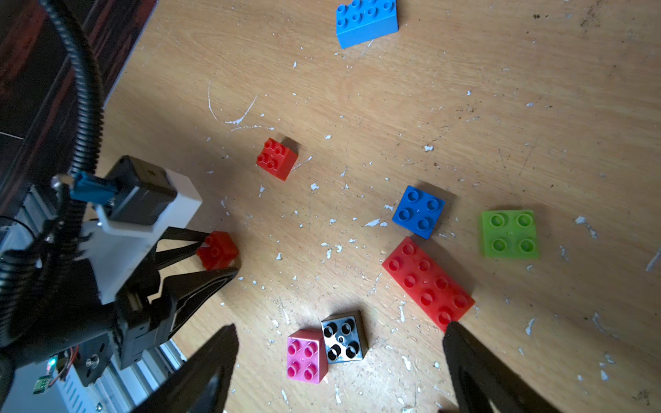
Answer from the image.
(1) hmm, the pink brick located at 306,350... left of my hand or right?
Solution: left
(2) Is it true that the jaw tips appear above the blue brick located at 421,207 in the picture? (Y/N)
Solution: N
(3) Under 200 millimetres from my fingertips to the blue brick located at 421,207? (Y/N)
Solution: Y
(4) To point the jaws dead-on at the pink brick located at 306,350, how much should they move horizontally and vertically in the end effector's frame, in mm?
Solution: left 24 millimetres, then down 104 millimetres
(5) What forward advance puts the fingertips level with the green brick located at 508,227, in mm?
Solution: 79 millimetres
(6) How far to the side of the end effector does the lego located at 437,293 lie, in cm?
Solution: right 7.6 centimetres
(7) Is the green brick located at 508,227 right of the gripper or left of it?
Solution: right
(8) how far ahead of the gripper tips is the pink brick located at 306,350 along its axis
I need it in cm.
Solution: 6.2 centimetres
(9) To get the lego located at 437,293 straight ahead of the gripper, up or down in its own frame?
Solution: down
